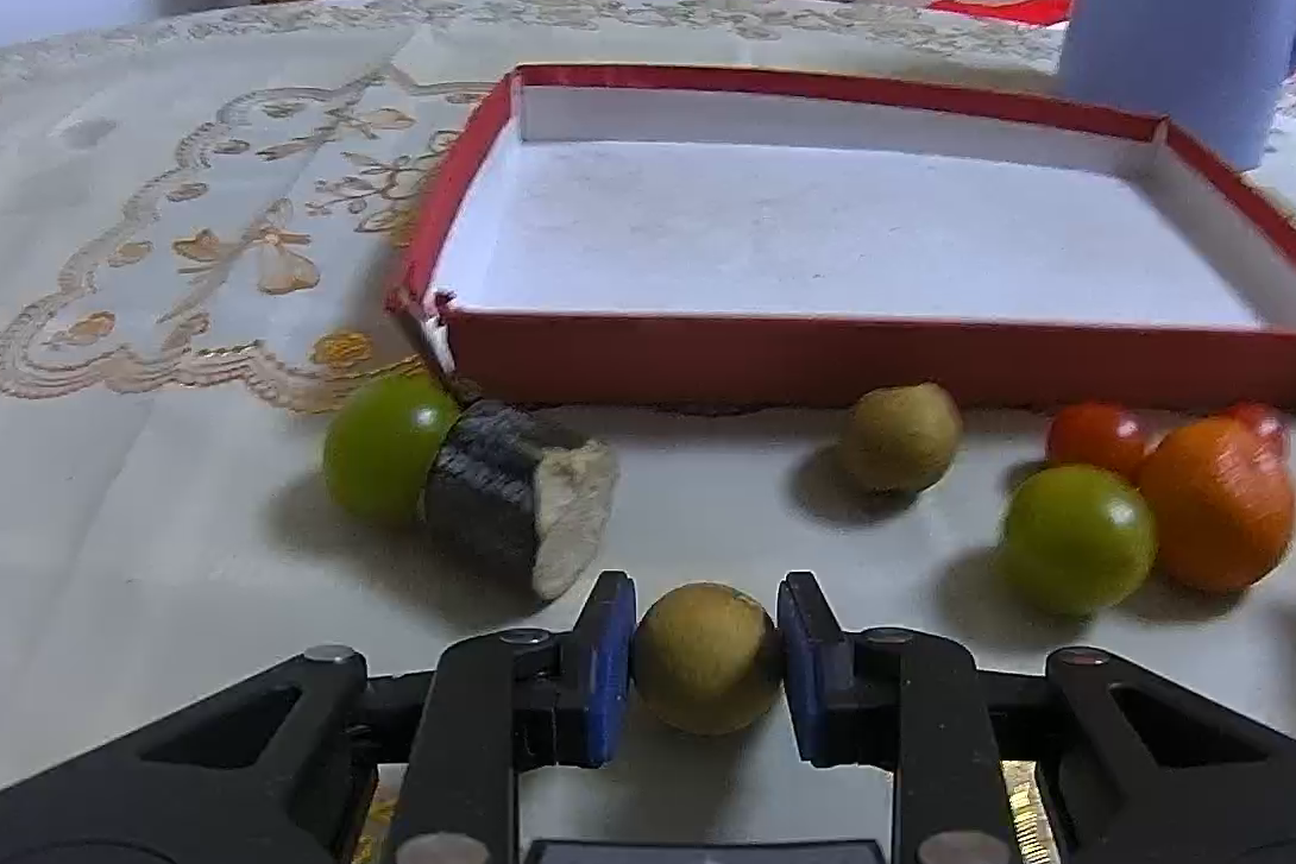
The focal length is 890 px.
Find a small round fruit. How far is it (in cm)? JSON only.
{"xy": [703, 643], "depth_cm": 13.2}
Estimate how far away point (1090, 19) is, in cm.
47.9
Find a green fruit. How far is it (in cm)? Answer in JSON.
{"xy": [1080, 531], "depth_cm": 17.1}
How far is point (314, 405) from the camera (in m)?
0.226
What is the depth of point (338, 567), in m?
0.181
